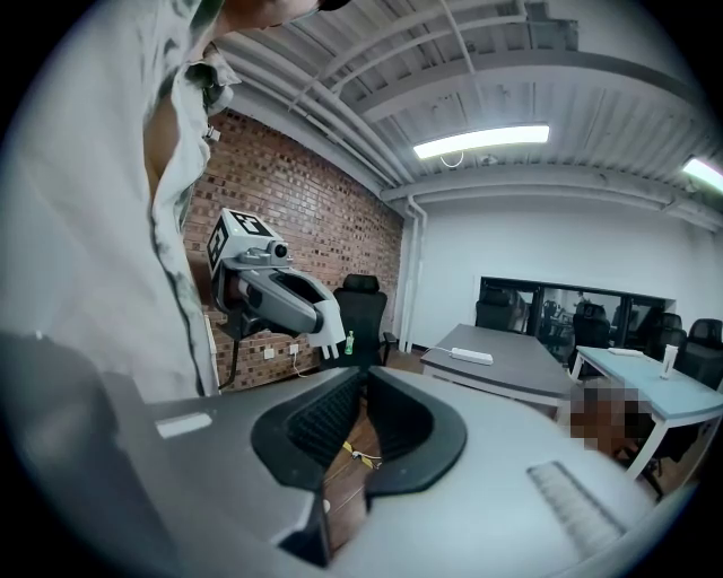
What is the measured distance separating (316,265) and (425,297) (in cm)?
174.4

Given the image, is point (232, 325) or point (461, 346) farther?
point (461, 346)

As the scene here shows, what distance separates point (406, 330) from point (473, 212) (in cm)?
204.8

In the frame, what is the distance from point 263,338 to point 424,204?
2.901m

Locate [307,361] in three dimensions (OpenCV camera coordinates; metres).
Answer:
(-0.564, 0.762, 1.600)

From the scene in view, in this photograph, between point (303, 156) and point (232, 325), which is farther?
point (303, 156)

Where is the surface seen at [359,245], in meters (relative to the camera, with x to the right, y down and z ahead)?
(-0.044, -0.505, 2.037)

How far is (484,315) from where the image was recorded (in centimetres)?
194.2

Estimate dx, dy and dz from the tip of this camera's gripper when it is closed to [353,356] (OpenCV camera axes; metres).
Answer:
(-0.079, 0.521, 1.240)

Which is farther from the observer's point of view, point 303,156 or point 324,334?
point 303,156

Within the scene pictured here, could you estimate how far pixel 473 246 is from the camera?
214.6 cm

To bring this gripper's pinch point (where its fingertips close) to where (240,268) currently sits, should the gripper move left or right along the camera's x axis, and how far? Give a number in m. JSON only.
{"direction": "left", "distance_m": 0.127}

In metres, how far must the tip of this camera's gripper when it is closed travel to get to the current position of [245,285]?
0.143

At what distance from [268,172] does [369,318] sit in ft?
4.945

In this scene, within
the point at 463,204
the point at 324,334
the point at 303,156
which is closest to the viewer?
the point at 324,334

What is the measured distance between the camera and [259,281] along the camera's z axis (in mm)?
154

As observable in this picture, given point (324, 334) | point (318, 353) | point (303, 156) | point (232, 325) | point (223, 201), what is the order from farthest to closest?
1. point (318, 353)
2. point (303, 156)
3. point (223, 201)
4. point (232, 325)
5. point (324, 334)

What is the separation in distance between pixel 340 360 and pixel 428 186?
7.074ft

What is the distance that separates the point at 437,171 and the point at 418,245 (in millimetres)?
1167

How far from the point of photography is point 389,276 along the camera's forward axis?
264.9cm

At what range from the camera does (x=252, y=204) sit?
1.064 meters

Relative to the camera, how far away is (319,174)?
4.802ft

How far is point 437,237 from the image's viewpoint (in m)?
2.467

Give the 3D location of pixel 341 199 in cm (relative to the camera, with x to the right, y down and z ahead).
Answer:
(-23.6, -95.6, 172.6)

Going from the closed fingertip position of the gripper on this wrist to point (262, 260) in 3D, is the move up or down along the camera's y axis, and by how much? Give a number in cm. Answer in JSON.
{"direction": "up", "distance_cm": 8.6}

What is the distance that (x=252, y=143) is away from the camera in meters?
0.944

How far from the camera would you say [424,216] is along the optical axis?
2338 millimetres
